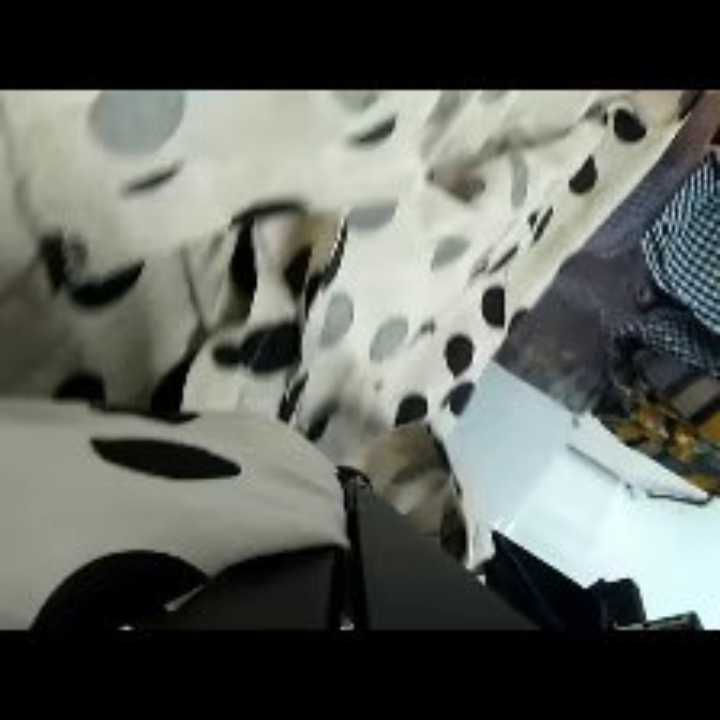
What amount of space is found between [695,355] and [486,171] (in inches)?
20.29

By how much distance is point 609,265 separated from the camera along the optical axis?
2.585 ft

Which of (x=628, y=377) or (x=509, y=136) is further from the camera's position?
(x=628, y=377)

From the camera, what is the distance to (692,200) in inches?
30.43

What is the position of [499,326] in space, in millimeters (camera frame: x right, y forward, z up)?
(101, 479, 30)

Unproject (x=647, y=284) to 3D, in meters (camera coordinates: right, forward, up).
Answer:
(0.324, 0.805, 0.094)

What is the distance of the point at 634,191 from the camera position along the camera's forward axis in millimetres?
707

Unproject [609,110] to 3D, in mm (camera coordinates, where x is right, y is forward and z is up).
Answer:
(163, 461, 157)

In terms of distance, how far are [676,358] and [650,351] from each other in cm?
3.1

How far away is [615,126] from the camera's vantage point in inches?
18.82

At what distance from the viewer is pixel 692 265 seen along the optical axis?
0.78m

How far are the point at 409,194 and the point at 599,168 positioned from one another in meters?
0.22

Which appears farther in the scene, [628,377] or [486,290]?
[628,377]

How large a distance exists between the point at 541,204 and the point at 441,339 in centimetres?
9.7

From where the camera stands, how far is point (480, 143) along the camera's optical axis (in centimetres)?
38.9

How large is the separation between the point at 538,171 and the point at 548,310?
43.2 centimetres

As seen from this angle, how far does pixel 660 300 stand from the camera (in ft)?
2.67

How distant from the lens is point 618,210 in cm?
72.0

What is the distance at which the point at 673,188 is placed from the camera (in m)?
0.75

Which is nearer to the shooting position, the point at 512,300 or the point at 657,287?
the point at 512,300
